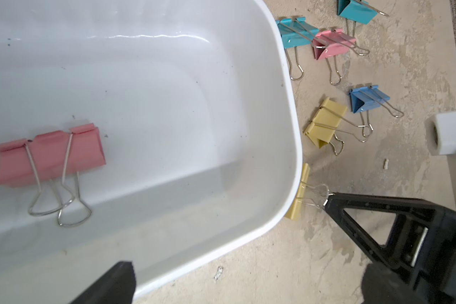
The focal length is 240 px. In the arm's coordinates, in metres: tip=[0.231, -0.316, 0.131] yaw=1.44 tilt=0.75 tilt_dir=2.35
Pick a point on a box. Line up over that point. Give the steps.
Box: at (285, 92)
Going straight down, the gripper lands at: (184, 220)
Error right in the image ≈ 0.058 m
Error up in the image ≈ 0.088 m
Image right, in the arm's axes = (cos(yaw), sin(yaw)) = (cos(1.44), sin(1.44)) = (0.130, 0.991)
Image up, in the arm's axes = (-sin(yaw), cos(yaw)) = (-0.991, 0.130)
Move = error right × image right + error up × image up = 0.058 × (0.130, 0.991) + 0.088 × (-0.991, 0.130) = (-0.080, 0.069) m
Target = tip + move = (0.231, -0.316) + (-0.080, 0.069) = (0.151, -0.247) m
Length of the move = √((-0.080)² + 0.069²) = 0.106 m
Lined up to begin with (within 0.02 m)? 0.106 ≥ 0.02, so no
